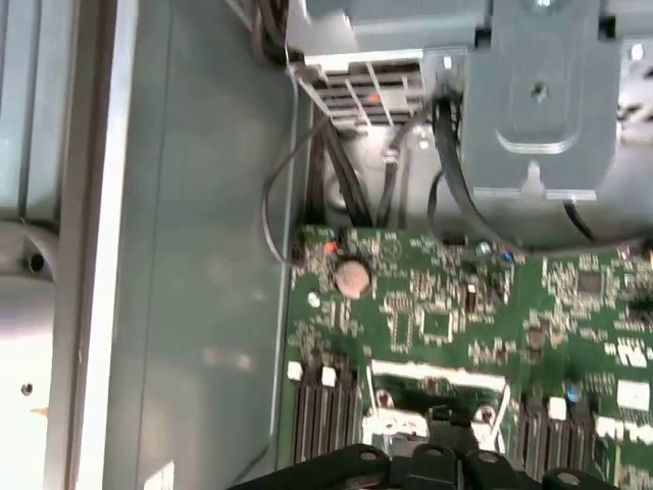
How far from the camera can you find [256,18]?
6.75 inches

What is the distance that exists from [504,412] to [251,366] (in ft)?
0.449

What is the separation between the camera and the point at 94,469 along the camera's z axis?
0.101 meters

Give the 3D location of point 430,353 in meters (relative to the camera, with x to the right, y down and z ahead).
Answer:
(0.059, 0.056, 0.224)

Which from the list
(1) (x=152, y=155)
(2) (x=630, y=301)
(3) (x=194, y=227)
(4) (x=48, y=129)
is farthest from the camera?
(4) (x=48, y=129)

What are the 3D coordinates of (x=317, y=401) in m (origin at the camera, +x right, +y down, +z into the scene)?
(-0.004, 0.088, 0.237)

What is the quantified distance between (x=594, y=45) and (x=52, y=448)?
0.660 ft

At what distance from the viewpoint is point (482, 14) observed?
13.6cm

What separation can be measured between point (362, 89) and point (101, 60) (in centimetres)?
11.4

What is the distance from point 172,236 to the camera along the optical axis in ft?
0.450

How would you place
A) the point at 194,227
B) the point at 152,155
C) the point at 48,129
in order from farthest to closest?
1. the point at 48,129
2. the point at 194,227
3. the point at 152,155

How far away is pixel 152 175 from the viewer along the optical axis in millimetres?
126

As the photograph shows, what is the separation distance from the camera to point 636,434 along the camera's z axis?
0.655ft

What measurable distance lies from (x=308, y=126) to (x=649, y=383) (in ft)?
0.730

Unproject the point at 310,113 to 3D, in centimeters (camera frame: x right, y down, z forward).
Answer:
(-0.8, -8.1, 23.5)

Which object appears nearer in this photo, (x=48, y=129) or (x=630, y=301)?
(x=630, y=301)

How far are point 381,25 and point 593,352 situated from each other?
18.7 centimetres

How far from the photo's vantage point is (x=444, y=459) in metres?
0.104

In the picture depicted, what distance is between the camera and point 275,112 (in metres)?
0.213

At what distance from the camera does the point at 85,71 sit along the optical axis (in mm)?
105

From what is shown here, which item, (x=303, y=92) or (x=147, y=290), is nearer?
(x=147, y=290)

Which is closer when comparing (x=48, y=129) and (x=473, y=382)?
(x=473, y=382)

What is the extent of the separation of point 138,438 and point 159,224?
0.222ft
